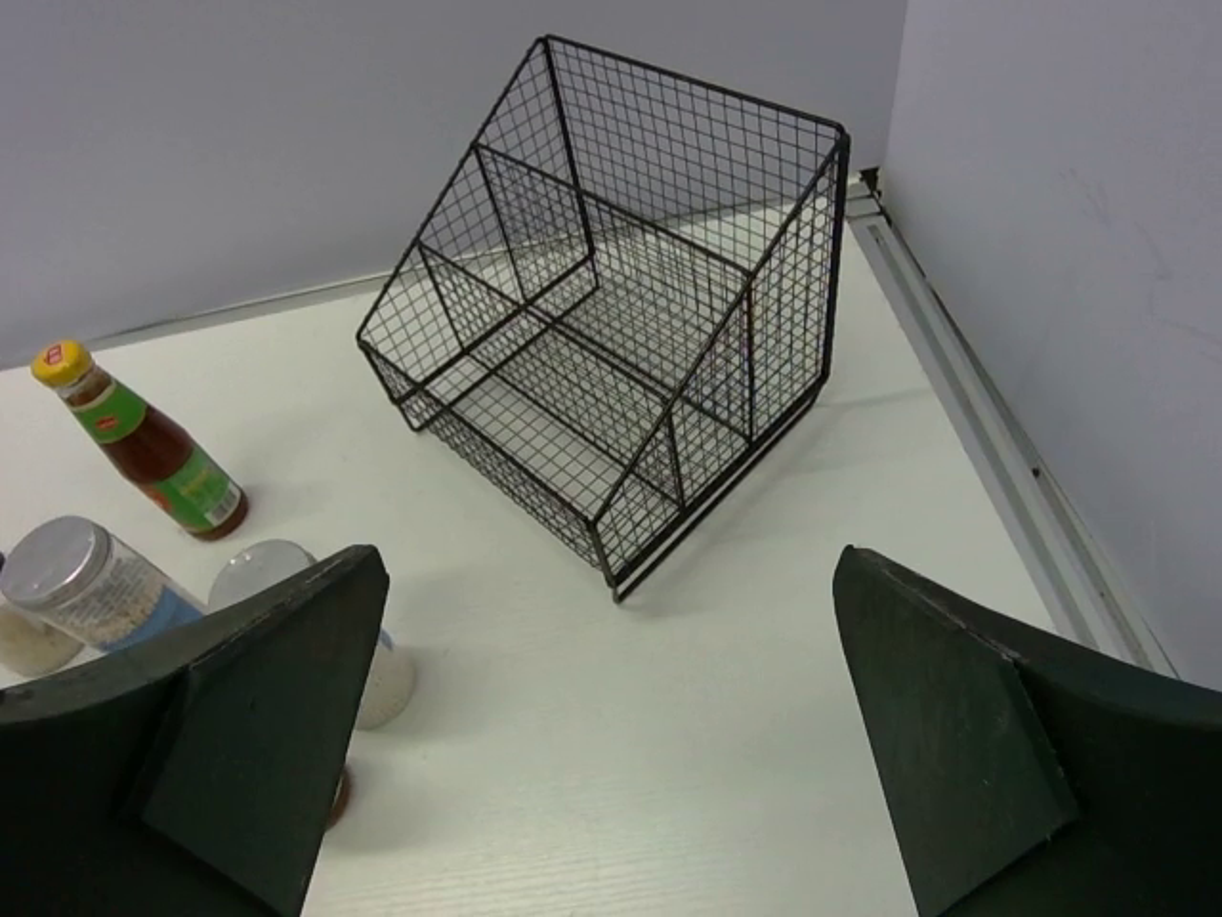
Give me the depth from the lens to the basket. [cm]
68.1
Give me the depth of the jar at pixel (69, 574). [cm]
41.7
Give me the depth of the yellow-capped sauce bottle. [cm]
53.2
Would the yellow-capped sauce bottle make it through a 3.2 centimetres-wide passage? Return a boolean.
false
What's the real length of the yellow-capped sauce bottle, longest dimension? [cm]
18.7
